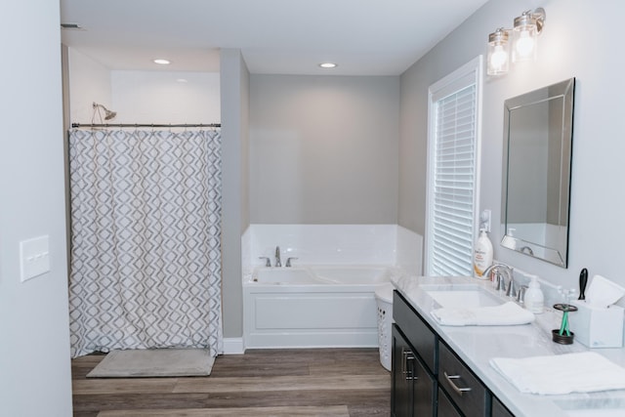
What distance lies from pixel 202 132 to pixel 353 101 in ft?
5.29

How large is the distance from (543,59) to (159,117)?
351 cm

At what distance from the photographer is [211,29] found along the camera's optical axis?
125 inches

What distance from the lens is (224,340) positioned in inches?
151

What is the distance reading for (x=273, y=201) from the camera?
462cm

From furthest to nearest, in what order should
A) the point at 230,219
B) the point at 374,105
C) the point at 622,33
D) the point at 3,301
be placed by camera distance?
the point at 374,105 > the point at 230,219 > the point at 622,33 > the point at 3,301

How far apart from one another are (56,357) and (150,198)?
2.35m

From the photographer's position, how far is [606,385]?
123 centimetres

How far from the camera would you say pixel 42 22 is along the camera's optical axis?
4.80 ft

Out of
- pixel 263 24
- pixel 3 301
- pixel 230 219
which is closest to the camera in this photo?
pixel 3 301

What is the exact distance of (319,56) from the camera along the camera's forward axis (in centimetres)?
383

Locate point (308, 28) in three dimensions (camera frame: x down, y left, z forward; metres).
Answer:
(-1.20, 0.03, 3.12)

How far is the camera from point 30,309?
140 cm

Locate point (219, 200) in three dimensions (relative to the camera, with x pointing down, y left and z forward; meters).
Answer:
(-0.06, 0.76, 3.79)

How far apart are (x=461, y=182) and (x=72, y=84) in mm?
3091

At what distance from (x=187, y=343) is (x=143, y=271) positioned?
0.71 m

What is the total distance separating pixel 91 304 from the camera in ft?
12.5

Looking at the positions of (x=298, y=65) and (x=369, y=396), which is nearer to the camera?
(x=369, y=396)

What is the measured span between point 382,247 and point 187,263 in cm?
198

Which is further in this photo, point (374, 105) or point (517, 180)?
point (374, 105)

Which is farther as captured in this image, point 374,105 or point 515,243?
point 374,105

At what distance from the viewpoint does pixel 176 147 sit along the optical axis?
3.77m

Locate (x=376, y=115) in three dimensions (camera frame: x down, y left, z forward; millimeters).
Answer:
(-925, -638, 4641)
